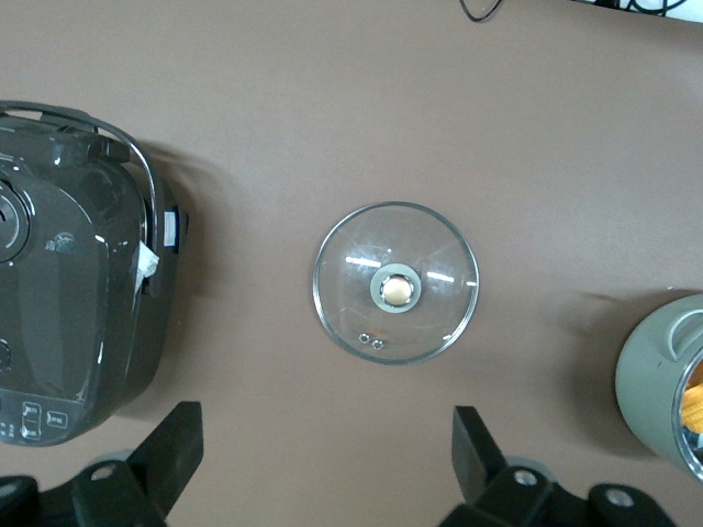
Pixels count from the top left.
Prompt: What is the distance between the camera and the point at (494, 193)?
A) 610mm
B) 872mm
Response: A) 610mm

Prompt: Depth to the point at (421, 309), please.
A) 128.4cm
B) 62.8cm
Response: B) 62.8cm

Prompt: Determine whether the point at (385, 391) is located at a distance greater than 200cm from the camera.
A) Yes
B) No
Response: B) No

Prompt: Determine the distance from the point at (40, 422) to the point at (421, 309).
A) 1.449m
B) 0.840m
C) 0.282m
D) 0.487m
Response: D) 0.487m

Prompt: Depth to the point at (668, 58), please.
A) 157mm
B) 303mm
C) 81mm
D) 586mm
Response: D) 586mm

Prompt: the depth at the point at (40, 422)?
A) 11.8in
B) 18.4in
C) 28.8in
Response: B) 18.4in

